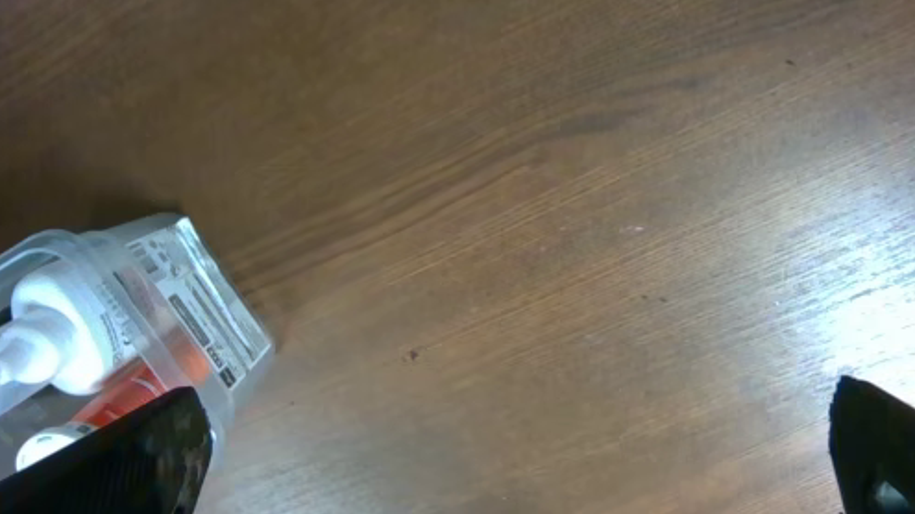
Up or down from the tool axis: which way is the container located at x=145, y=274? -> down
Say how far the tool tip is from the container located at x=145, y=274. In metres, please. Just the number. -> 0.260
